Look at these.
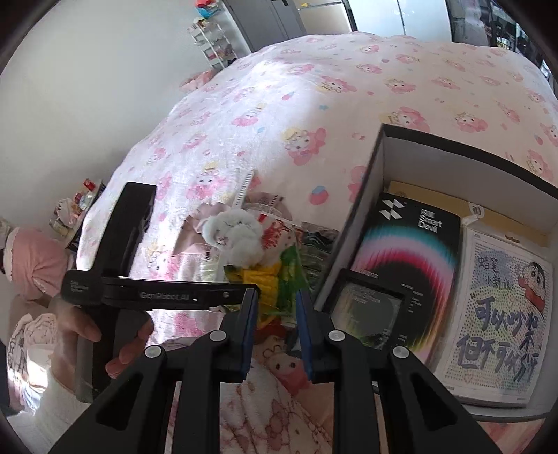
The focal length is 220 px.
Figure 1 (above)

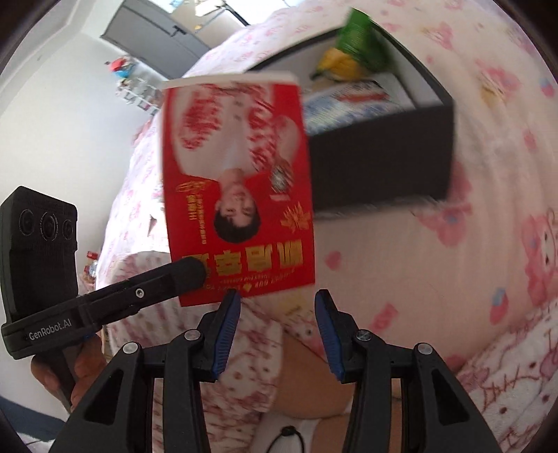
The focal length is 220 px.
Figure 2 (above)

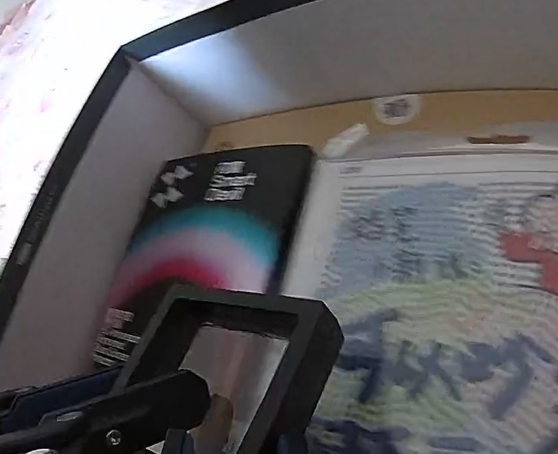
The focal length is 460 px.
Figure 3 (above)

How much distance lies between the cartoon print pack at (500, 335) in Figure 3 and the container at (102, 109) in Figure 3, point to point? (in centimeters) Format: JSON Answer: {"answer_cm": 23}
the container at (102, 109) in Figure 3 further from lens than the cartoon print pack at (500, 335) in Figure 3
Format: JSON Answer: {"answer": true}
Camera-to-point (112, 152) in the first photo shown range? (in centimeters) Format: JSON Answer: {"answer_cm": 150}
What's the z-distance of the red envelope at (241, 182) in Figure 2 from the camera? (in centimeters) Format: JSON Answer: {"answer_cm": 14}
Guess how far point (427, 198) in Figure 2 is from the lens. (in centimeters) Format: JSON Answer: {"answer_cm": 18}
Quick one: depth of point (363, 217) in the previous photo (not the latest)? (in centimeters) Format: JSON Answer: {"answer_cm": 22}
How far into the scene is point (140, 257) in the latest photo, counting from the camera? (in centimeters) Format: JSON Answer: {"answer_cm": 24}
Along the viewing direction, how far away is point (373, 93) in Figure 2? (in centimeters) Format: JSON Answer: {"answer_cm": 21}
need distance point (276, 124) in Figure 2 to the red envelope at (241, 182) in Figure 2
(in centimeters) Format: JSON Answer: {"answer_cm": 5}
